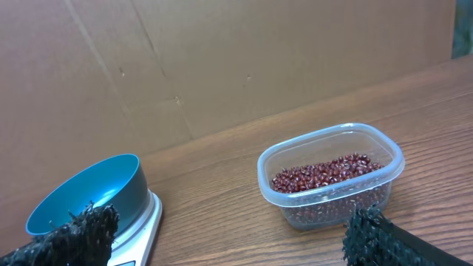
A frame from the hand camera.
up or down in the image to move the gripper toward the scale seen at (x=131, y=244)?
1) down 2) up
1

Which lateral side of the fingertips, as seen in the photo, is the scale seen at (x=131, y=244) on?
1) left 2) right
1

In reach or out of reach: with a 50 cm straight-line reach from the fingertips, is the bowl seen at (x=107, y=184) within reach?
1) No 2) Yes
2

